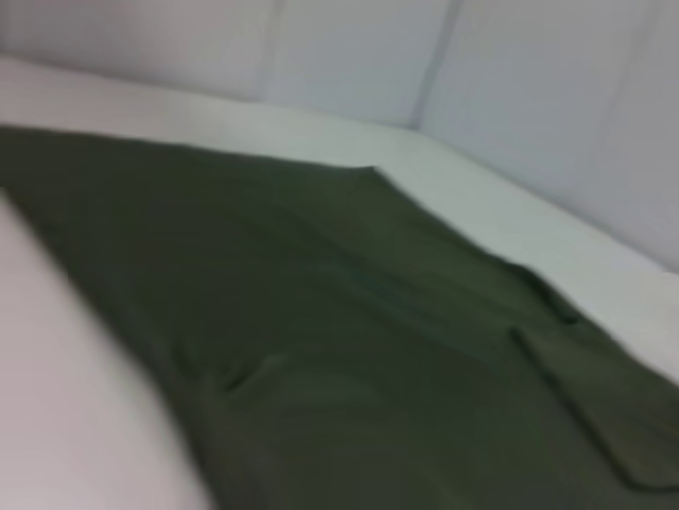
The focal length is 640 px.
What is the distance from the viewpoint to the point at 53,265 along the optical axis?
1.411 feet

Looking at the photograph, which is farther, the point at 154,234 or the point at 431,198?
the point at 431,198

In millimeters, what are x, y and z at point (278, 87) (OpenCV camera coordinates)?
(-91, -290, 1094)

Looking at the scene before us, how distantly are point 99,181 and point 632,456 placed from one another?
1.547ft

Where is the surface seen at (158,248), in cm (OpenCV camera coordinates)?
(-13.2, -0.8, 49.1)

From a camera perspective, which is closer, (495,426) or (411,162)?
(495,426)

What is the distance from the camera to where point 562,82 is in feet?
3.57

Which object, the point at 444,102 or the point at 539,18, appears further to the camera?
the point at 444,102

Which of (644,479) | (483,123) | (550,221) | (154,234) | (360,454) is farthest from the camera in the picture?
(483,123)

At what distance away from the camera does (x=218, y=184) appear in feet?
2.17

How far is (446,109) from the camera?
4.186 ft

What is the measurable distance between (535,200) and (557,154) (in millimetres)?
88

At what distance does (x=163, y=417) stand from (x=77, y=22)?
733 millimetres

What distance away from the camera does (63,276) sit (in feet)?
1.38

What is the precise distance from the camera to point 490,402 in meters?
0.44

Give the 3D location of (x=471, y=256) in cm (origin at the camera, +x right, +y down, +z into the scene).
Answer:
(15.3, -0.3, 70.9)

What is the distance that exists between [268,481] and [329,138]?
30.25 inches

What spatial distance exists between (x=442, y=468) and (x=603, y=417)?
17.0 centimetres

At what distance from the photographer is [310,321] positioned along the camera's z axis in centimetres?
46.2

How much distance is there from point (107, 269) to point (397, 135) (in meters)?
0.87

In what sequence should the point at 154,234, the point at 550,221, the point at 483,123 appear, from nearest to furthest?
1. the point at 154,234
2. the point at 550,221
3. the point at 483,123

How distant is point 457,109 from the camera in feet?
4.11

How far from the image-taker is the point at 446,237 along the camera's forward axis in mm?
741
